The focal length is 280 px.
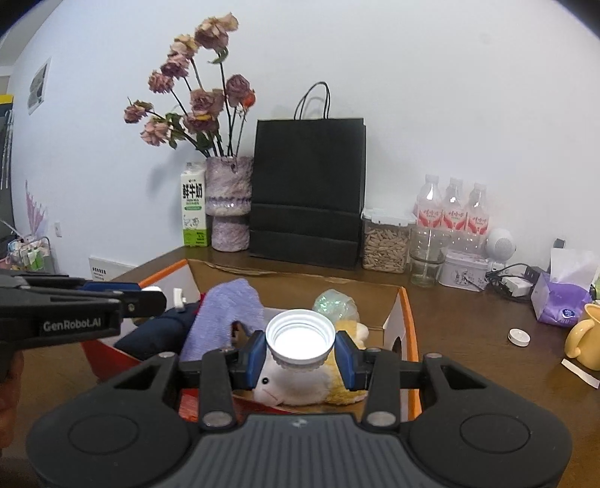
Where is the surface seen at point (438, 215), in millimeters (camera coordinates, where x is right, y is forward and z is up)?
(305, 560, 124)

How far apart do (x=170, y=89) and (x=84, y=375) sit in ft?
2.088

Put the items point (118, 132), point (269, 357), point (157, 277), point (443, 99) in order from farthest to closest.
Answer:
point (118, 132)
point (443, 99)
point (157, 277)
point (269, 357)

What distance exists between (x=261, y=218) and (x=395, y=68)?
19.53 inches

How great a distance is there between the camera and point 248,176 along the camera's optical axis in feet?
2.078

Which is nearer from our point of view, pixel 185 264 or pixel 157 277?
pixel 157 277

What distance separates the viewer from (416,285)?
52.9 centimetres

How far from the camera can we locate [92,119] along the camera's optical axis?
0.821 m

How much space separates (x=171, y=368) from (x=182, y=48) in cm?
66.8

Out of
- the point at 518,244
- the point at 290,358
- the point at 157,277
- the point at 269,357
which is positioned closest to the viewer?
the point at 290,358

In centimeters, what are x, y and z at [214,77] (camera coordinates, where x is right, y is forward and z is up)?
(-25.0, 64.0, 56.4)

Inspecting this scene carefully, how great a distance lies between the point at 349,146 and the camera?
51.5cm

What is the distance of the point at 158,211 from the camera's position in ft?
2.800

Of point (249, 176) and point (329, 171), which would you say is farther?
point (249, 176)

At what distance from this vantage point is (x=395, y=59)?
500 mm

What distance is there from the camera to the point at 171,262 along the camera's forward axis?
24.13 inches

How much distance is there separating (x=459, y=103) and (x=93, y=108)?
1.349 m

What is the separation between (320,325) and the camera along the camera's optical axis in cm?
15.2

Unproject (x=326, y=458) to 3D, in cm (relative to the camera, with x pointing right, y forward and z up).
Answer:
(0.5, 4.4, -3.5)

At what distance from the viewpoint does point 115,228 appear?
95.4cm

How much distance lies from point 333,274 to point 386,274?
0.113 meters

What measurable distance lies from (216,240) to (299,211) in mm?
238
